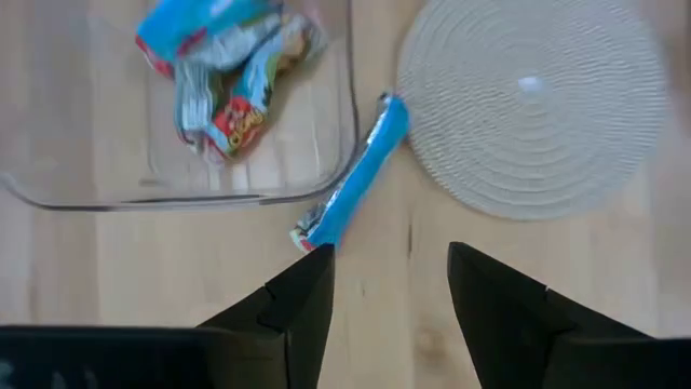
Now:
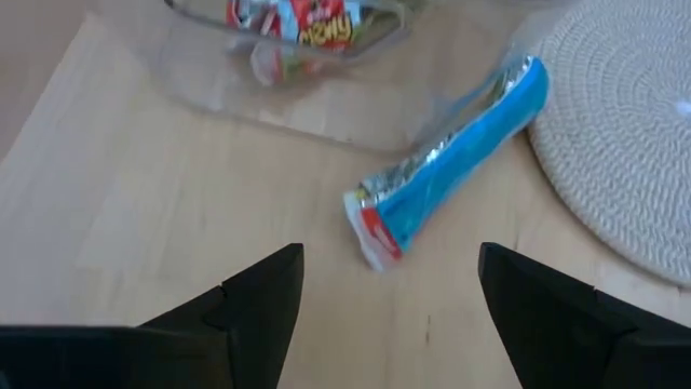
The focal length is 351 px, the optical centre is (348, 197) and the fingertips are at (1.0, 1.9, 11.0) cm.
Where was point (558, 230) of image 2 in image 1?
[438, 205]
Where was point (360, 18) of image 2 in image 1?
[264, 106]
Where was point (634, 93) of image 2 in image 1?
[486, 81]
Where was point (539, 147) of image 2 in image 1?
[416, 151]
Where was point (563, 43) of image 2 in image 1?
[415, 57]
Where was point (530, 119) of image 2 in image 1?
[401, 140]
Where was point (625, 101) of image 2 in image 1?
[479, 91]
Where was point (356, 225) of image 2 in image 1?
[302, 249]
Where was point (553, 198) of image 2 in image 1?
[432, 184]
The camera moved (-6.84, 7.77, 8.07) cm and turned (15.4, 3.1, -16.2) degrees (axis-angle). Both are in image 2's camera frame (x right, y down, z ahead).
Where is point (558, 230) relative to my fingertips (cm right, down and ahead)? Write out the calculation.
In image 1: (438, 205)
Lens distortion: small
Corrected for the turn = (438, 205) rotated by (-15.4, -3.1, 16.2) degrees = (403, 324)
Parallax in x = 403 − 558 = -155 px
Pixels from centre = 403 − 348 = 55 px
Depth = (focal length × move right − pixels from centre × move ahead) / parallax = (351 × (-6.84) − 55 × 8.07) / (-155) = (-2400.84 − 443.85) / (-155) = -2844.69 / (-155) = 18.4 cm
Right of the camera ≈ 11.2 cm
Down from the camera ≈ 1.7 cm
From the fingertips = (right, down, depth) − fingertips = (11.2, 1.7, 18.4) − (1.0, 1.9, 11.0) = (10.2, -0.2, 7.4) cm
If I closed now, would that point be between the fingertips? no
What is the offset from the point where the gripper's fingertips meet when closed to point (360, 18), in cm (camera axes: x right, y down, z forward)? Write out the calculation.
In image 1: (264, 106)
Lens distortion: small
Corrected for the turn = (264, 106) rotated by (-15.4, -3.1, 16.2) degrees = (263, 179)
Parallax in y = 179 − 18 = 161 px
Pixels from centre = 179 − 197 = -18 px
Depth = (focal length × move down − pixels from centre × move ahead) / parallax = (351 × 7.77 − (-18) × 8.07) / 161 = (2727.27 − (-145.26)) / 161 = 2872.53 / 161 = 17.8 cm
Right of the camera = (x − centre x) × depth / focal length = (360 − 348) × 17.8 / 351 = 0.6 cm
Down from the camera = (y − centre y) × depth / focal length = (18 − 197) × 17.8 / 351 = -9.1 cm
From the fingertips = (right, down, depth) − fingertips = (0.6, -9.1, 17.8) − (1.0, 1.9, 11.0) = (-0.4, -11.0, 6.8) cm
If I closed now, would that point be between the fingertips? no
